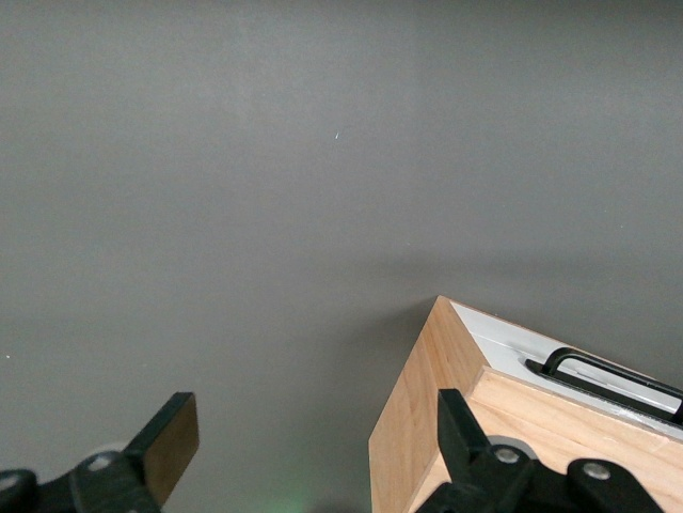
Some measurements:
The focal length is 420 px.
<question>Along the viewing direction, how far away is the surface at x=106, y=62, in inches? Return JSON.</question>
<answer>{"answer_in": 20.1}</answer>
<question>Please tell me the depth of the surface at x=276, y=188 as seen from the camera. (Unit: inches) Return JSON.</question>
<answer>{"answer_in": 21.5}</answer>
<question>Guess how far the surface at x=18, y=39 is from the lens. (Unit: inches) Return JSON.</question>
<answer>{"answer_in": 19.9}</answer>
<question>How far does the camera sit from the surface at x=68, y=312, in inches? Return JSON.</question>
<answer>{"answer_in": 23.6}</answer>
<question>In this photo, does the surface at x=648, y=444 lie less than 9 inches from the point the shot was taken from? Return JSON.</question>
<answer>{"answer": false}</answer>
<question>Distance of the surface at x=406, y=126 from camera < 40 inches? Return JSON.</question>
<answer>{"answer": true}</answer>
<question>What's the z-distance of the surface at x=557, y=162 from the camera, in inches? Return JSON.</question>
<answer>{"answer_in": 20.8}</answer>
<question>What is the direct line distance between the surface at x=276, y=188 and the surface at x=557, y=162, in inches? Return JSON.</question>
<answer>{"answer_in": 14.4}</answer>
